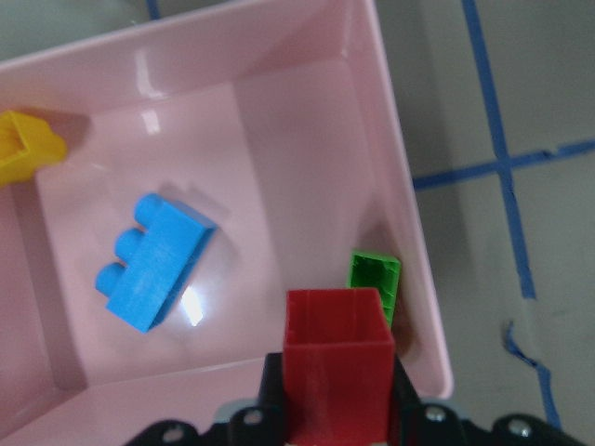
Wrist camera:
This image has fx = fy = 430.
Depth to the red block, please. A rough figure will do. Spell it out.
Twelve centimetres.
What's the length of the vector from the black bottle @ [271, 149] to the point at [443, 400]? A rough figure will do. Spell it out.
Not in this picture.
